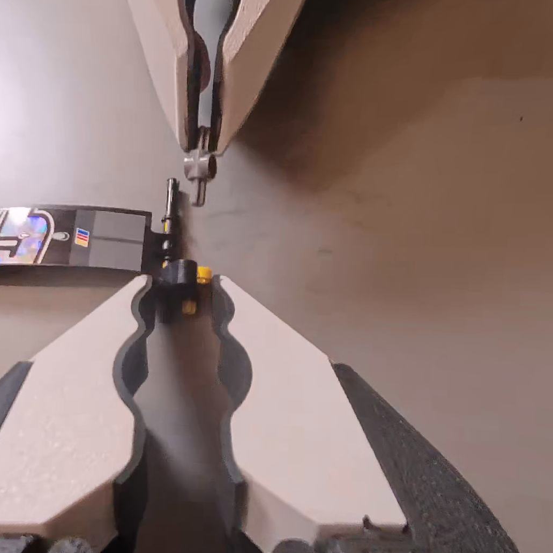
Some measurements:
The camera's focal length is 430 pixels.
Tell me if point x=159, y=393 is farther away than point x=536, y=173. Return JSON.
=> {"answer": false}
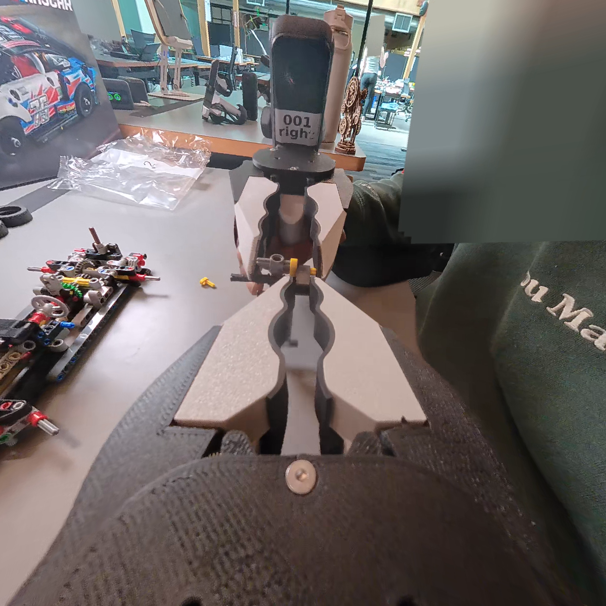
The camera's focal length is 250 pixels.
Tell me if point x=383, y=74 is farther away than point x=41, y=91. Return JSON.
=> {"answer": true}
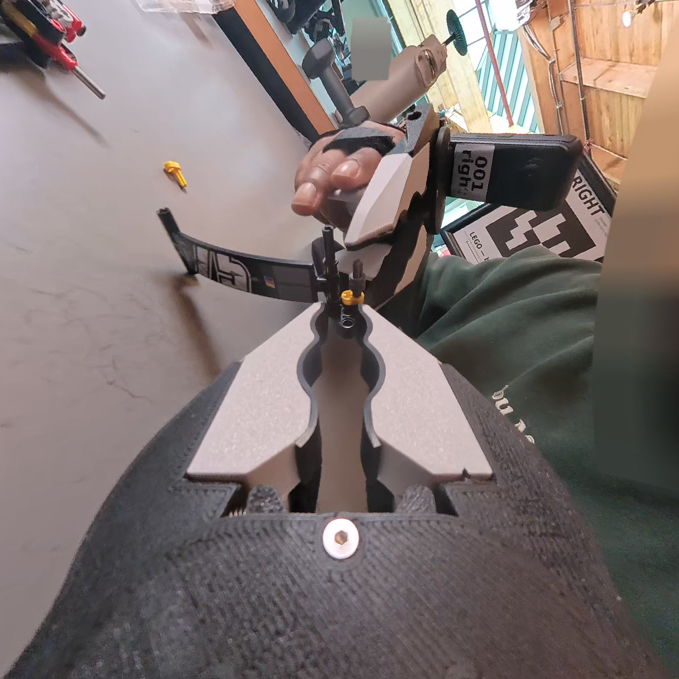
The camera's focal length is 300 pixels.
Tell me if point x=245, y=498 is farther away than point x=297, y=274. Return JSON.
=> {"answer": false}
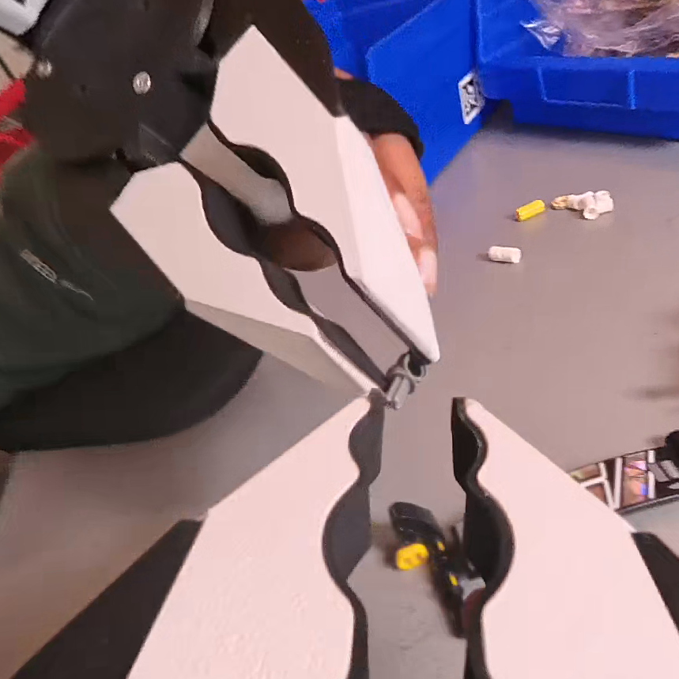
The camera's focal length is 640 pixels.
Tell me if point x=605, y=473 is farther away than point x=464, y=316. Return JSON.
=> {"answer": false}
